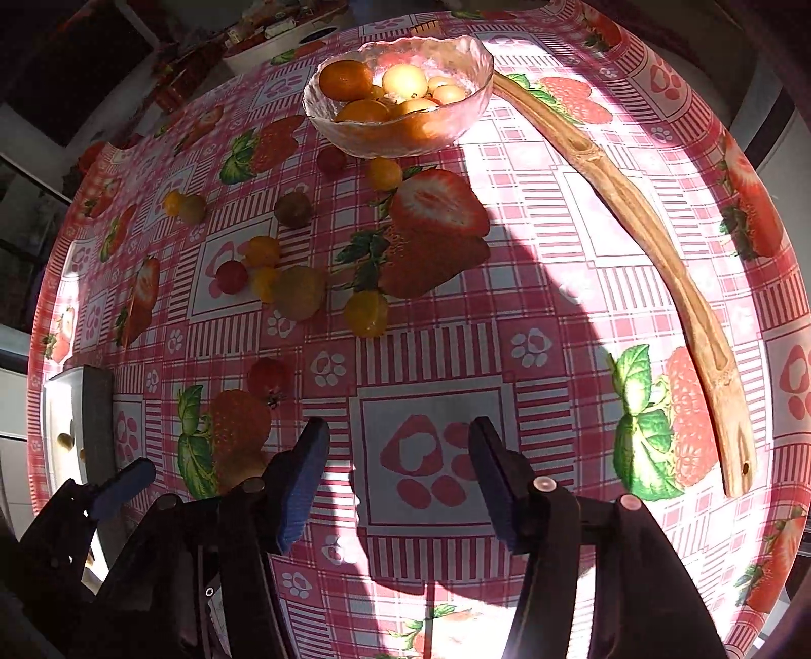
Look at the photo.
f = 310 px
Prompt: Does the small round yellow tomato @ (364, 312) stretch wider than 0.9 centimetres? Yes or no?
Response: yes

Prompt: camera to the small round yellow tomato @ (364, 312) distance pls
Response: The range from the camera to the small round yellow tomato @ (364, 312) is 13.6 centimetres.

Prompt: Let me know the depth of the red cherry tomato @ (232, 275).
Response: The red cherry tomato @ (232, 275) sits 16.4 centimetres from the camera.

